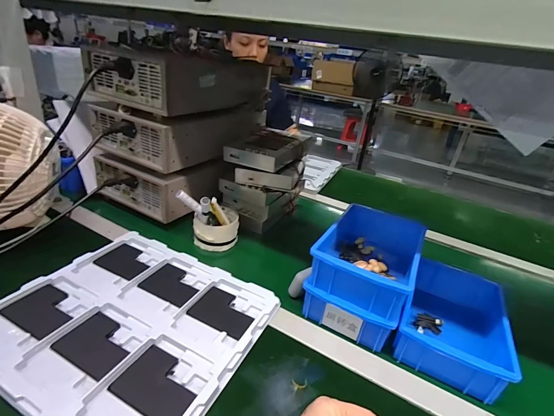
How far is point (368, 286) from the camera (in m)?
0.454
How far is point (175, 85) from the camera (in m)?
0.622
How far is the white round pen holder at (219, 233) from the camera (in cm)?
61.3
